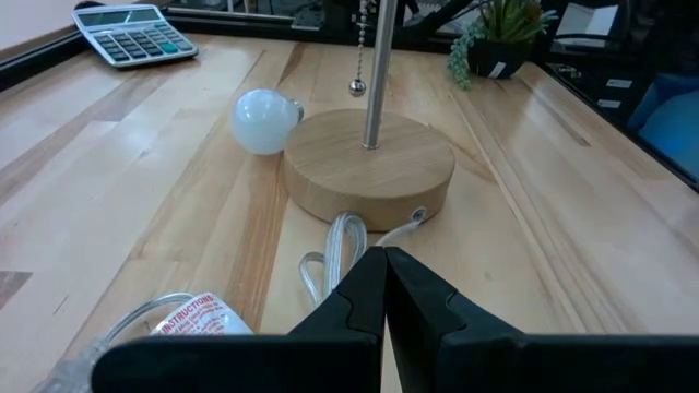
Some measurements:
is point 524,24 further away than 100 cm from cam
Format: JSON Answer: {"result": false}
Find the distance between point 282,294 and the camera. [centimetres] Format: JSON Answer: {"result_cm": 21.2}
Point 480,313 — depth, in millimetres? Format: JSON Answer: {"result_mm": 64}
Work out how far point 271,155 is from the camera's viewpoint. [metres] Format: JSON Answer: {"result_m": 0.330}
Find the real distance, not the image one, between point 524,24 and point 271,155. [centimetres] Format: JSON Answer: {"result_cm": 41.4}
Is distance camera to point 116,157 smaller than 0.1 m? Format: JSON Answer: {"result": false}
